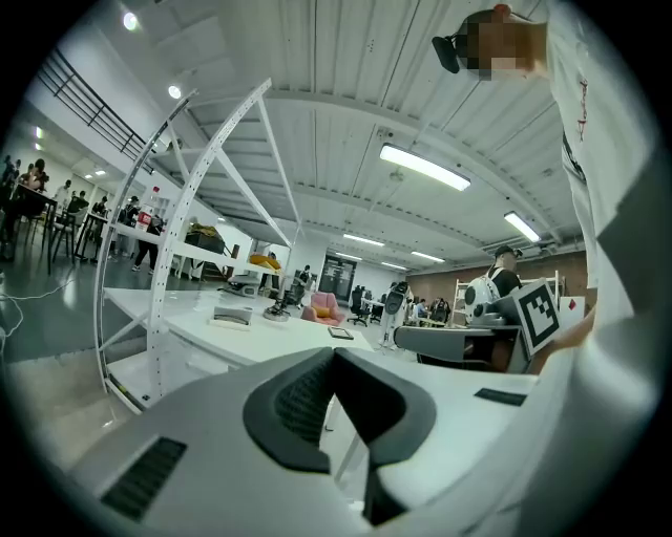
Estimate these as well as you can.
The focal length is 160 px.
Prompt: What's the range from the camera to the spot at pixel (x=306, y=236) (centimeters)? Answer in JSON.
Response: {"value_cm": 463.0}

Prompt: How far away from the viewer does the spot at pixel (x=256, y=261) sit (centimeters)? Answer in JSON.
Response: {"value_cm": 169.6}

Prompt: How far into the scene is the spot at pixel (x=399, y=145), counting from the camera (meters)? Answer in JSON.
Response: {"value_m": 1.657}

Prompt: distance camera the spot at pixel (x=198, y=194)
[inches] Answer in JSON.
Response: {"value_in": 37.6}

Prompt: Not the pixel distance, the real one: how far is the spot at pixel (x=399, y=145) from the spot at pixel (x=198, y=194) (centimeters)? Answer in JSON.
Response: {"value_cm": 225.1}

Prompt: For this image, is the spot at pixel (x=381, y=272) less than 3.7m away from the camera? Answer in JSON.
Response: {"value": false}

